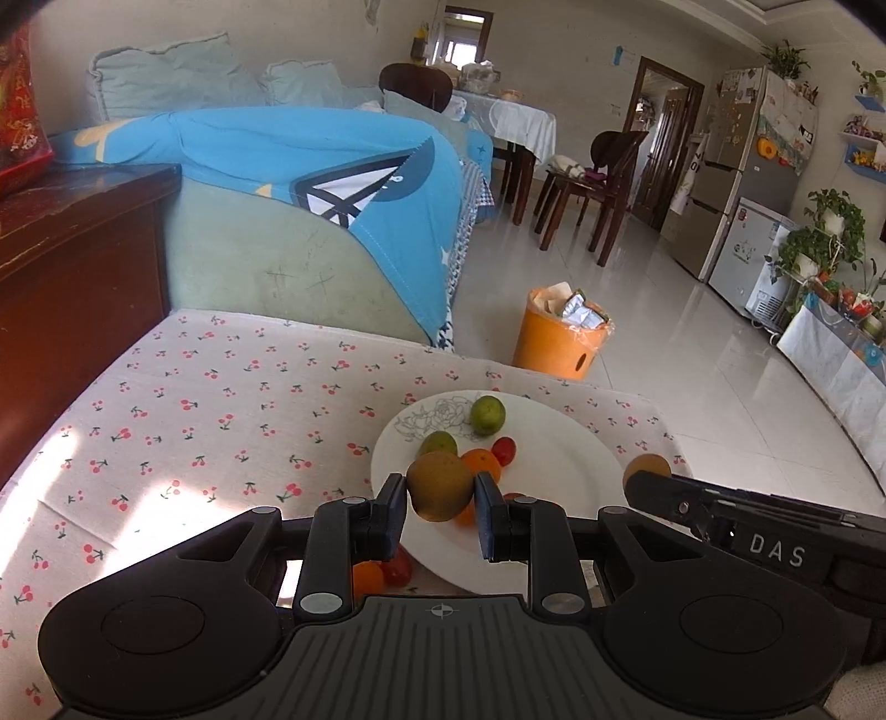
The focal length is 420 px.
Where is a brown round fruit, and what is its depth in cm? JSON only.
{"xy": [438, 478], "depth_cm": 13.3}
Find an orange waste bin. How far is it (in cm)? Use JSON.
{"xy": [552, 346], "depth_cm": 81.2}
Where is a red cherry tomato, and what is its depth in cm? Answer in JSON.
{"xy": [503, 448], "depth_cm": 31.3}
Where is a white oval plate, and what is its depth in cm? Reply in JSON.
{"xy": [561, 463], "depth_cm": 33.0}
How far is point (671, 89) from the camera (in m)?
3.366
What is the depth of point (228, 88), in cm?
62.4
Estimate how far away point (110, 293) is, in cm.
29.0
